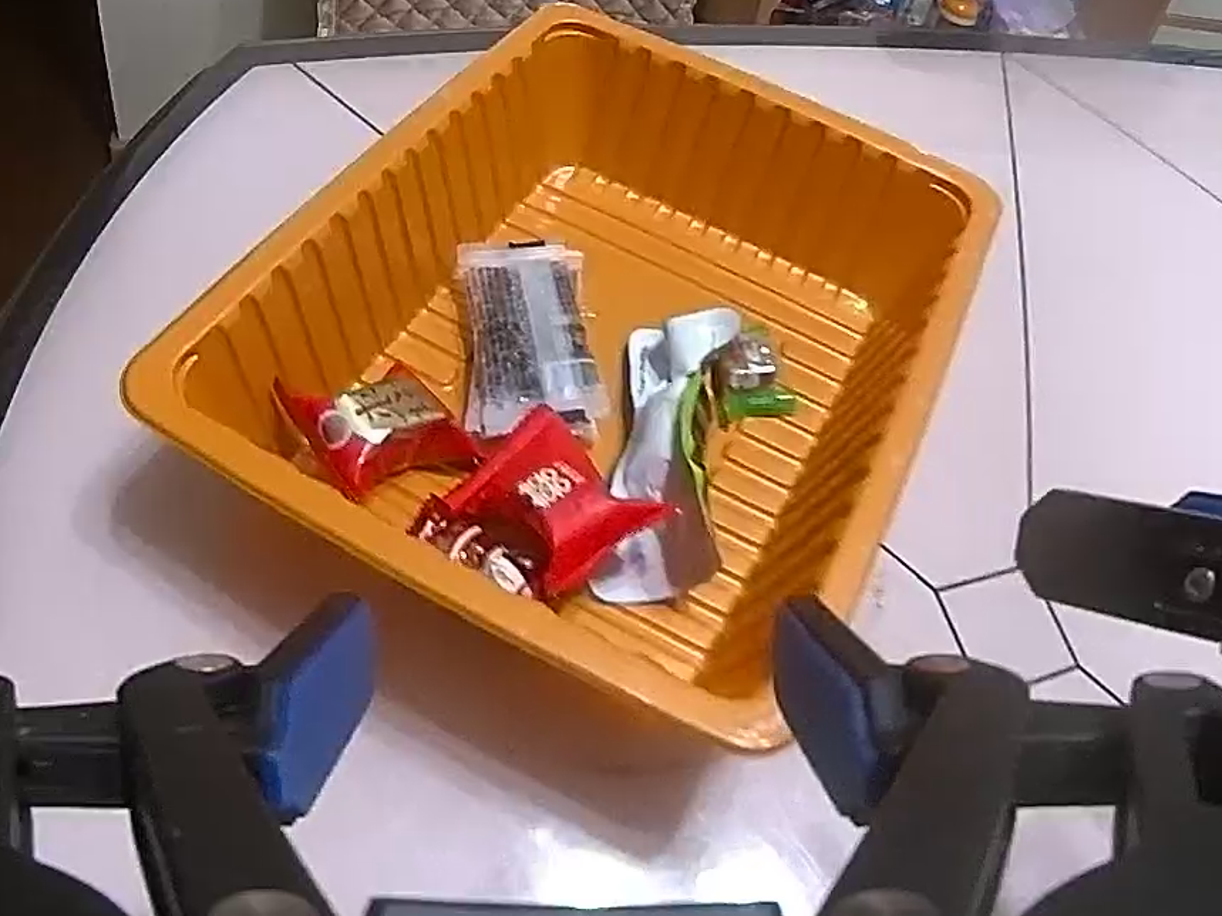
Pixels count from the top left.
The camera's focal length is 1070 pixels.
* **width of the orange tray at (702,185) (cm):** 21.4
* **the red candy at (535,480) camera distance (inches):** 13.0
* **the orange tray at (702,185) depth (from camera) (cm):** 46.1
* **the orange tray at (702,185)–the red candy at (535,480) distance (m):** 0.185
